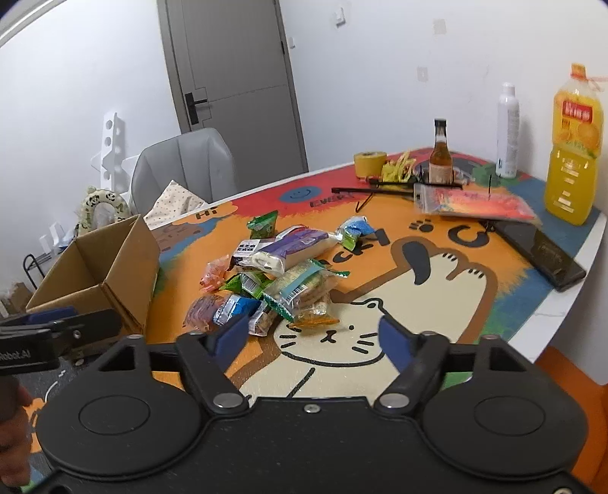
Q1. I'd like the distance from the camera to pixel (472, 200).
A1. 43.3 cm

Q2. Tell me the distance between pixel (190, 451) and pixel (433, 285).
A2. 31.8 cm

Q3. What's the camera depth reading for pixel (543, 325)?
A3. 22.4 cm

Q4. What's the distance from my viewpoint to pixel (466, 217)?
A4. 43.2 cm

